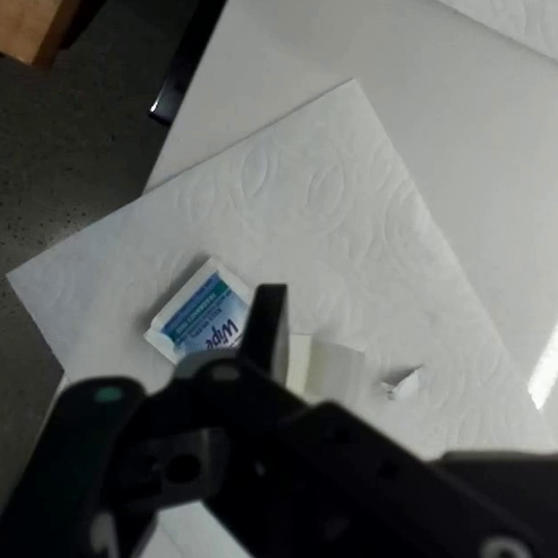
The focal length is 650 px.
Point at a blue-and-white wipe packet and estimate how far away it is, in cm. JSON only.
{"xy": [198, 323], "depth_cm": 29.4}
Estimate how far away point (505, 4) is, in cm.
29.7
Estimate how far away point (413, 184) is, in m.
0.301
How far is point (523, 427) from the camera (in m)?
0.317
